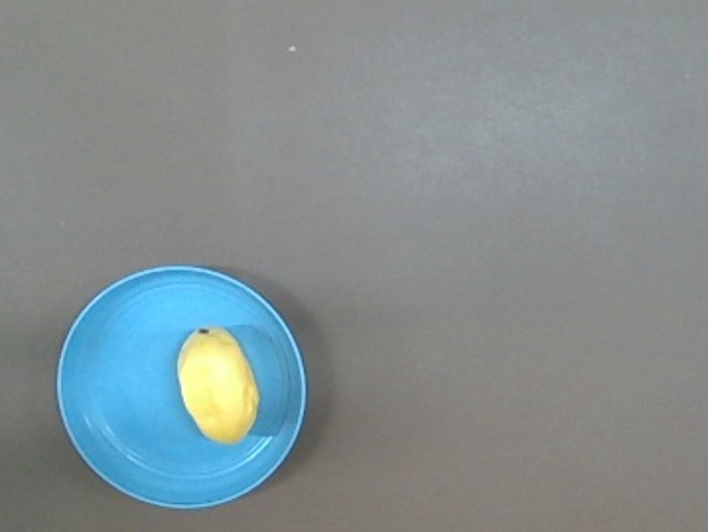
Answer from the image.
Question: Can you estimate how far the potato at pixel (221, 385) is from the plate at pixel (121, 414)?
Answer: 11.7 cm

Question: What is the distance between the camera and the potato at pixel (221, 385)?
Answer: 56.4 cm

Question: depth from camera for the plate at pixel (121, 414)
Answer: 62.8 cm

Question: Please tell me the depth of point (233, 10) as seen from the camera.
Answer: 60.4 cm

